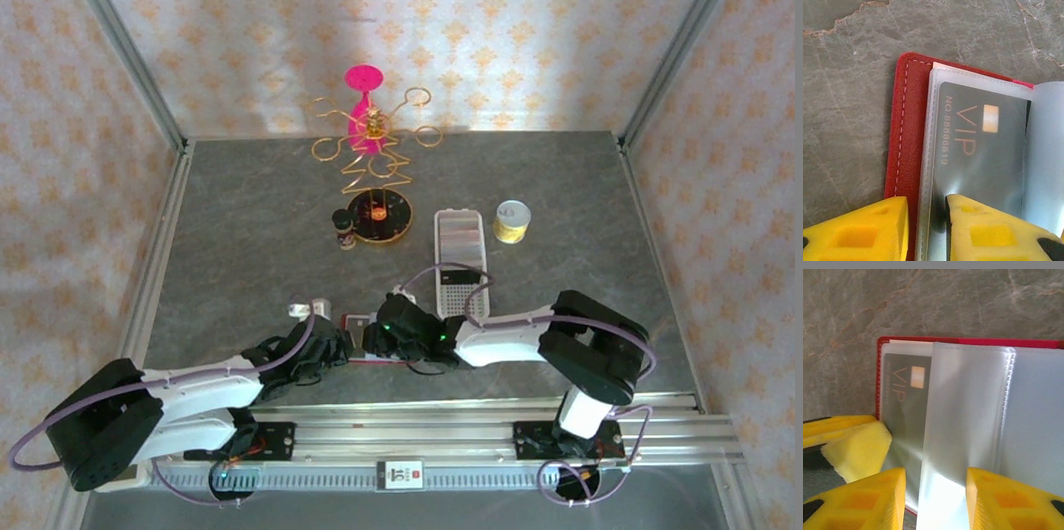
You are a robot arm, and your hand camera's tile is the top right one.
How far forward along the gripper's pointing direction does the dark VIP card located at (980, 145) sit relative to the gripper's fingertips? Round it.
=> About 2 cm.
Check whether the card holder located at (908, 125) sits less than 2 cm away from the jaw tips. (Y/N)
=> N
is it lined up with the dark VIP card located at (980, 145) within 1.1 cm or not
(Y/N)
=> N
